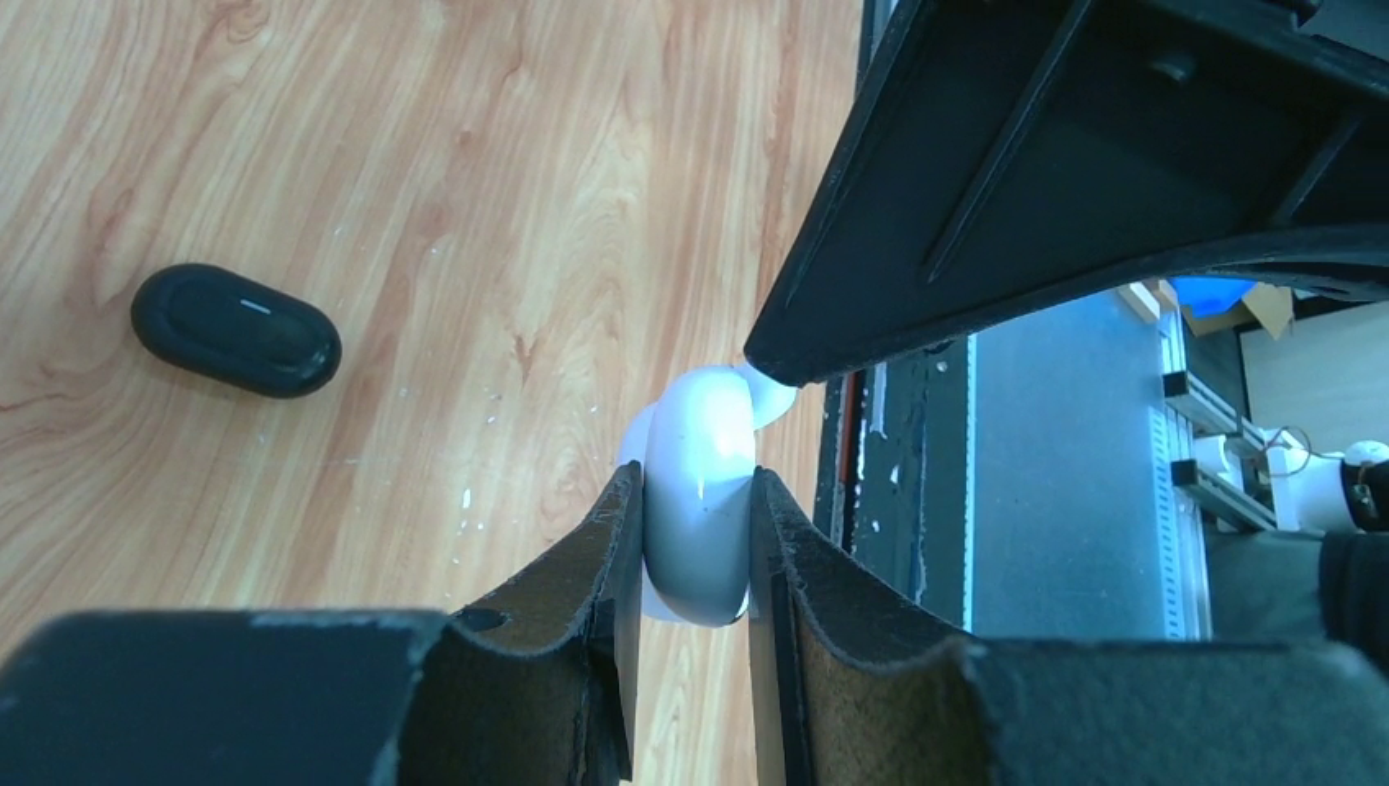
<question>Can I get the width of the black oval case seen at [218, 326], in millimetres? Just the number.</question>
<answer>38</answer>
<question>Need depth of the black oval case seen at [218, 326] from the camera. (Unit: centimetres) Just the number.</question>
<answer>25.1</answer>
